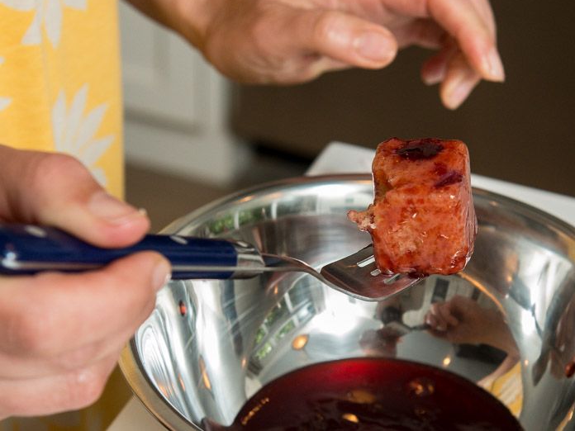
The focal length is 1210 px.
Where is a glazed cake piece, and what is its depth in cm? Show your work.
Location: (421, 206)
Opposite edges: (420, 274), (421, 139)
Size in pixels = sqrt((421 - 420)^2 + (274 - 139)^2) = 135 px
Real size ≈ 5.2 cm
Distance = focal length * real size / size in pixels = 1210 * 5.2 / 135 = 46.6 cm
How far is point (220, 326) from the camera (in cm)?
50.3
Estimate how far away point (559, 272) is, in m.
0.51
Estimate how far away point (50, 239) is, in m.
0.37
